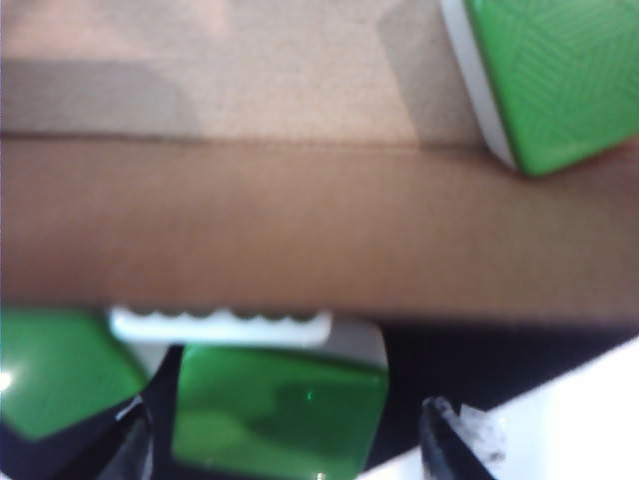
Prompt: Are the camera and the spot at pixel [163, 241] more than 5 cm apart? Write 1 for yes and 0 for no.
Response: 1

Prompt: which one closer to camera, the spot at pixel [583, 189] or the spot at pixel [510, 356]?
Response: The spot at pixel [583, 189].

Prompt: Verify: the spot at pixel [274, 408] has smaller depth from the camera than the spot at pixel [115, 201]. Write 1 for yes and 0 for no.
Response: 0

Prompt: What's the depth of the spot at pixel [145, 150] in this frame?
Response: 9.2 cm.

